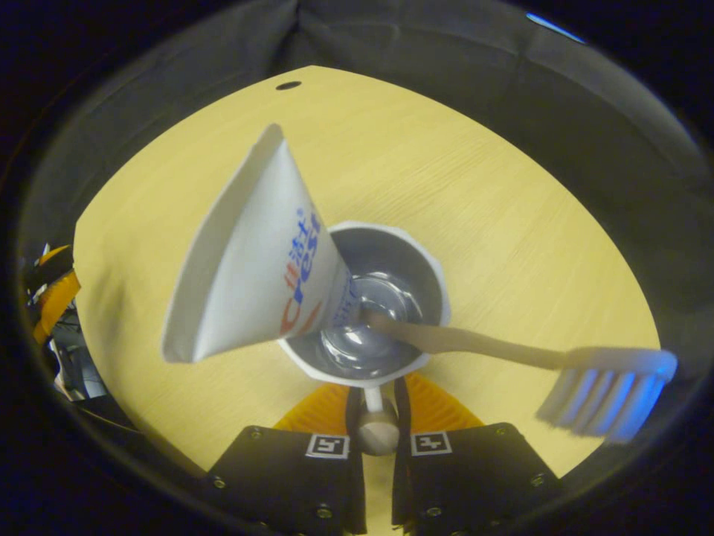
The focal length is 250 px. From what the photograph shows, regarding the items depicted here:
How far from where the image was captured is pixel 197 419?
0.571ft

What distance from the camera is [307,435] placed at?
6.9 cm

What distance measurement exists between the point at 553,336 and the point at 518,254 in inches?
4.54

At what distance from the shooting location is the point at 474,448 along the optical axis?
54 mm

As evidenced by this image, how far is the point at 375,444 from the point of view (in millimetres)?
79

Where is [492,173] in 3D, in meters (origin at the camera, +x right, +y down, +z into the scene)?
(0.176, -0.148, 0.268)

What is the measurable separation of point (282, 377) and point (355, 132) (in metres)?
0.34

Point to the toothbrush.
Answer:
(599, 394)

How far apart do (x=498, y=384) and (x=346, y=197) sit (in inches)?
10.41

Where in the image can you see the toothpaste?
(256, 283)

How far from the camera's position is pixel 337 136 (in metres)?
0.29

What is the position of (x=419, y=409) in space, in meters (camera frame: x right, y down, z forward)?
(0.028, 0.071, 0.090)

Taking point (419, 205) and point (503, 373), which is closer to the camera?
point (503, 373)

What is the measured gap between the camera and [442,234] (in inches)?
9.26

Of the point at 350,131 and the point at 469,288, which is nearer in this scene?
the point at 469,288

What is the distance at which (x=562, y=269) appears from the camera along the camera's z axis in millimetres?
224

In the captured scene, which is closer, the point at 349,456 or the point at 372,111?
the point at 349,456

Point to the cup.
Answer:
(416, 260)

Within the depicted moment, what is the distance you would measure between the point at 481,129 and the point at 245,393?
20.23 inches

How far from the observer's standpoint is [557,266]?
0.23 meters
